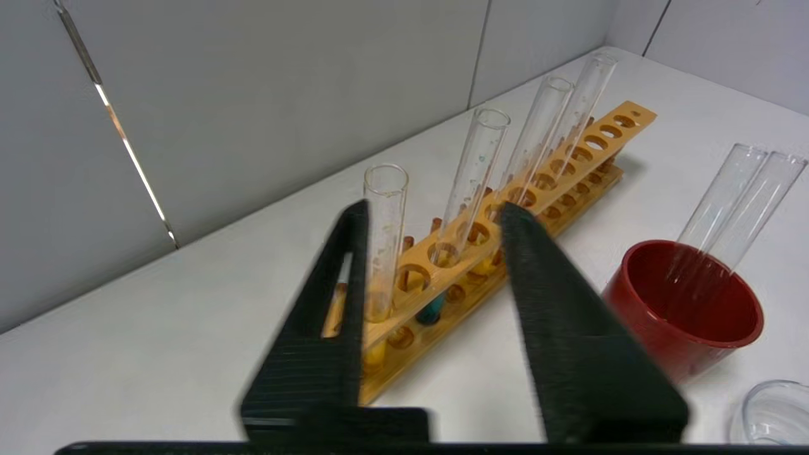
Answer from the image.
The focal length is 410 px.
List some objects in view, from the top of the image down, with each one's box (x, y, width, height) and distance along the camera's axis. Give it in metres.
- glass test tube: [551, 52, 66, 128], 0.263 m
- glass test tube: [494, 76, 79, 132], 0.250 m
- wooden test tube rack: [360, 101, 297, 303], 0.336 m
- glass test tube: [417, 108, 94, 217], 0.192 m
- glass test tube: [663, 143, 105, 165], 0.268 m
- glass test tube: [669, 152, 138, 172], 0.244 m
- glass test tube: [363, 164, 45, 209], 0.219 m
- red cup: [603, 240, 160, 143], 0.303 m
- clear glass container: [729, 380, 80, 65], 0.292 m

